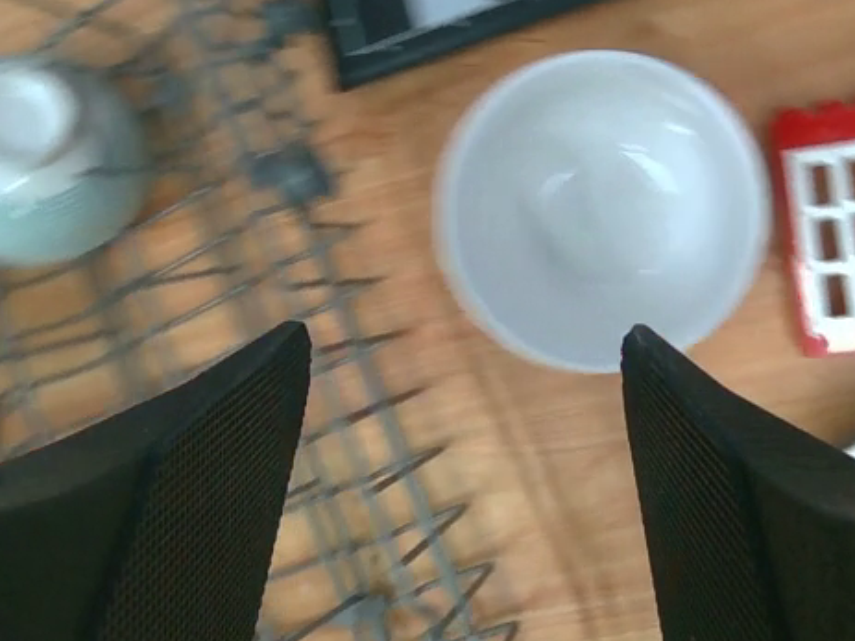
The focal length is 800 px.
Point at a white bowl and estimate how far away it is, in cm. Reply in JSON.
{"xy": [602, 183], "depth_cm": 33.3}
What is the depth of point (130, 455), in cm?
8.4
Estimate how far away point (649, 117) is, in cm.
30.4
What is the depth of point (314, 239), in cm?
40.7
